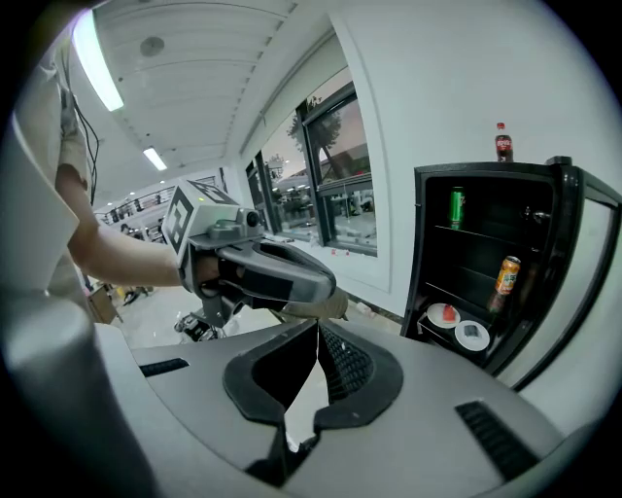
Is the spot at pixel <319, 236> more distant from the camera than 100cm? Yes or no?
yes

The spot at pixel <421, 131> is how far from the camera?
around 50.2cm

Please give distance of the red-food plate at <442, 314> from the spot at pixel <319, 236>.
around 149.9cm

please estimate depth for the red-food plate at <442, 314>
around 48.6cm

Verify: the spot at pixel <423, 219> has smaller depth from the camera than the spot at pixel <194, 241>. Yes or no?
no

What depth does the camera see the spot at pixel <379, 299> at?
around 108.5cm

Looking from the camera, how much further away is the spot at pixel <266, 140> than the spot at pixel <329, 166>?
around 61.8cm

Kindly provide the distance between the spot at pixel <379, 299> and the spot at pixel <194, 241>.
around 121.7cm

